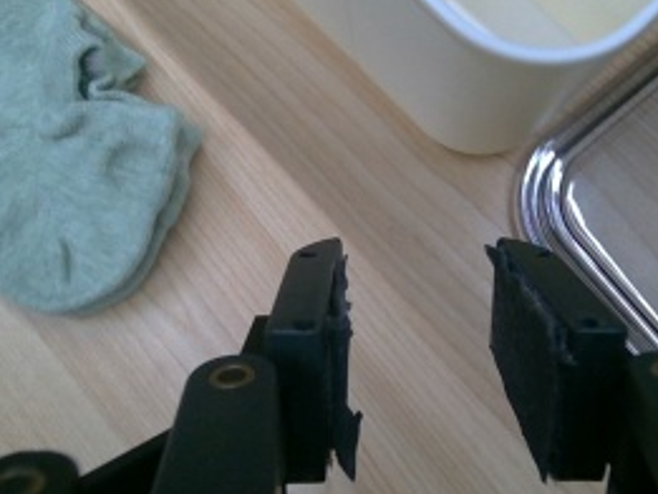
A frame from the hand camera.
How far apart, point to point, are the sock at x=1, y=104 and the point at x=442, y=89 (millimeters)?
146 millimeters.
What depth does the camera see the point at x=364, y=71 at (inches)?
7 inches.
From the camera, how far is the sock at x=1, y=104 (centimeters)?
19 centimeters.
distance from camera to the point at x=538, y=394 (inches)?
3 inches.
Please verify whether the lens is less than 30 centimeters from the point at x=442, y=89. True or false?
True.
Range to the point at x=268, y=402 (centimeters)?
6 centimeters.
